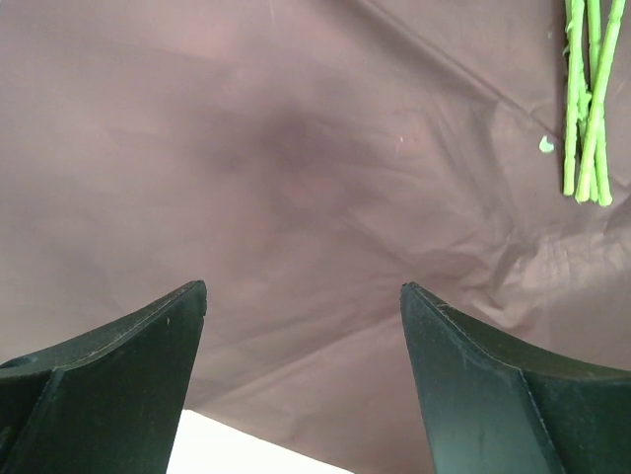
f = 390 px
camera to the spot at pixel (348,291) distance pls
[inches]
roughly 9.5 inches
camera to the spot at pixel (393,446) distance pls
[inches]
roughly 11.9 inches
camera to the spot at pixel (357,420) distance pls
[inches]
roughly 11.3 inches
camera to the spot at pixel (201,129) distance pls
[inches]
roughly 7.7 inches
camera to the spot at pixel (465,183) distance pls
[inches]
roughly 8.5 inches
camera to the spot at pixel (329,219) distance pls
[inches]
roughly 8.7 inches
